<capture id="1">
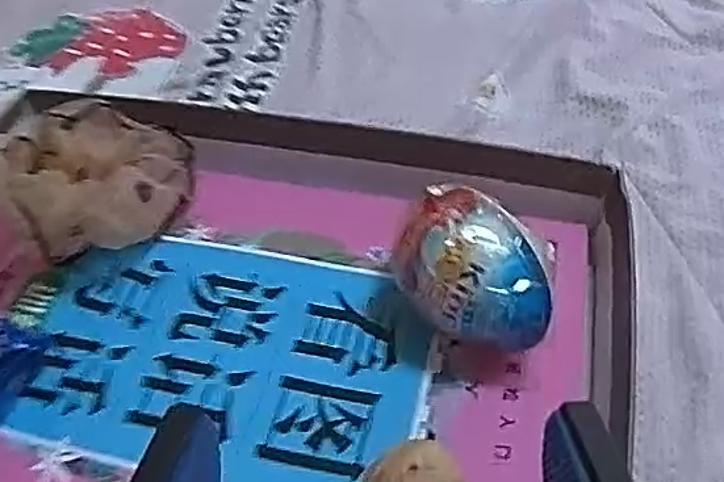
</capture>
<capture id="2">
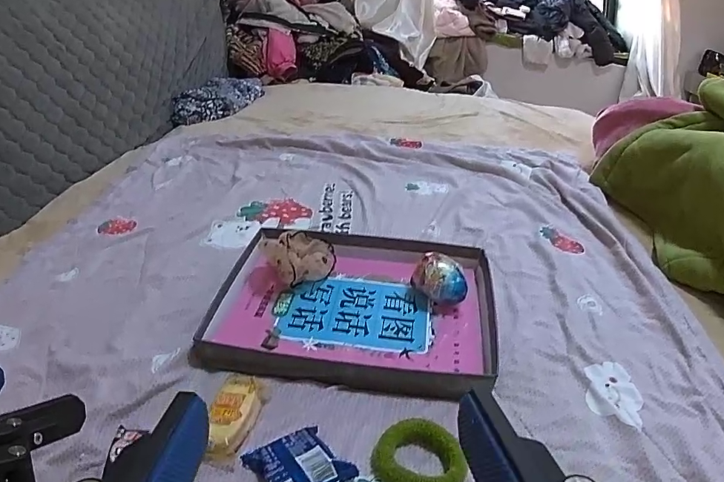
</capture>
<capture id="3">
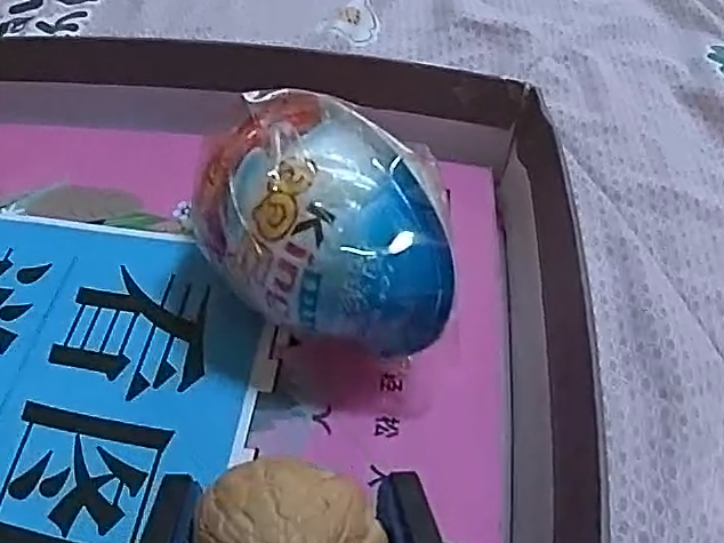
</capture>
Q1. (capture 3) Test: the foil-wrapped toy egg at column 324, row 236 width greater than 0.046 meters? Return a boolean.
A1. True

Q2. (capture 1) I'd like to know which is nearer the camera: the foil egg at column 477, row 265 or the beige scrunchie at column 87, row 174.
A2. It's the foil egg.

